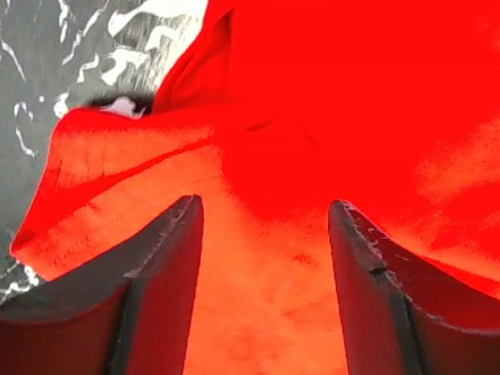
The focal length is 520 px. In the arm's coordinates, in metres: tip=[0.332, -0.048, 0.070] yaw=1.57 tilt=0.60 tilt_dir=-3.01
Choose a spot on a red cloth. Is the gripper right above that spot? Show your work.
Red cloth: at (445, 44)
Where the gripper would land: (277, 167)
Offset right in the image ~ 0.058 m
Offset up in the image ~ 0.046 m
Image right, in the arm's axes = (cos(yaw), sin(yaw)) = (cos(1.57), sin(1.57)) = (0.001, 1.000)
Image up, in the arm's axes = (-sin(yaw), cos(yaw)) = (-1.000, 0.001)
Move = offset right * image right + offset up * image up = 0.058 * (0.001, 1.000) + 0.046 * (-1.000, 0.001) = (-0.046, 0.058) m
Target = tip + move = (0.332, -0.048) + (-0.046, 0.058) = (0.286, 0.010) m
Distance to move = sqrt((-0.046)**2 + 0.058**2) = 0.074 m
Lined up (within 0.02 m)? 0.074 >= 0.02, so no
